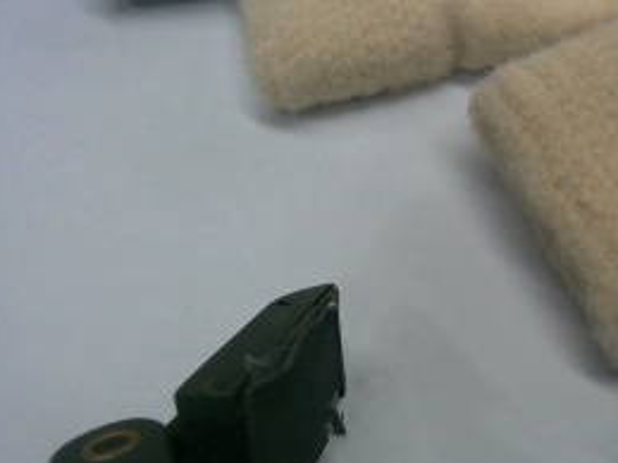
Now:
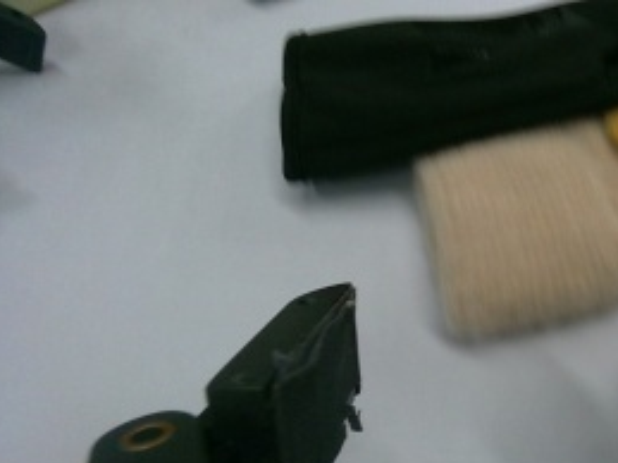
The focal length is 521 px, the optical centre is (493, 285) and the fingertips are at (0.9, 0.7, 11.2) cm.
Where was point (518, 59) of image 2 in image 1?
out of view
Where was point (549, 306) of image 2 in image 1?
[364, 69]
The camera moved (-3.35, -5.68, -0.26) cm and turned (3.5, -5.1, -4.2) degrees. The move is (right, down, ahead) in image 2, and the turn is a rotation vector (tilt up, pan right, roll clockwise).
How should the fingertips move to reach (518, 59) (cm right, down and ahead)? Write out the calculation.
Match in image 1: out of view, so can't triangulate
Depth by eye ~ 19.2 cm
Right of the camera = (x - centre x) * depth / focal length = (518 - 493) * 19.2 / 521 = 0.9 cm
Down from the camera = (y - centre y) * depth / focal length = (59 - 285) * 19.2 / 521 = -8.3 cm
Offset = (right, down, depth) - fingertips = (0.9, -8.3, 19.2) - (0.9, 0.7, 11.2) = (0.0, -9.0, 8.0) cm
Would the fingertips close on that exact spot? no
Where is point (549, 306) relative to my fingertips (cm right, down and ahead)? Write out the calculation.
Match in image 1: (364, 69)
Lens distortion: small
Without the rotation = (364, 69) rotated by (-3.5, 5.1, 4.2) degrees = (429, 102)
Parallax in y = 102 - 306 = -204 px
Pixels from centre = 102 - 285 = -183 px
Depth = (focal length * move down - pixels from centre * move ahead) / parallax = (521 * (-5.68) - (-183) * (-0.26)) / (-204) = (-2959.28 - 47.58) / (-204) = -3006.86 / (-204) = 14.7 cm
Right of the camera = (x - centre x) * depth / focal length = (549 - 493) * 14.7 / 521 = 1.6 cm
Down from the camera = (y - centre y) * depth / focal length = (306 - 285) * 14.7 / 521 = 0.6 cm
Offset = (right, down, depth) - fingertips = (1.6, 0.6, 14.7) - (0.9, 0.7, 11.2) = (0.7, -0.1, 3.5) cm
Would the fingertips close on that exact spot? no
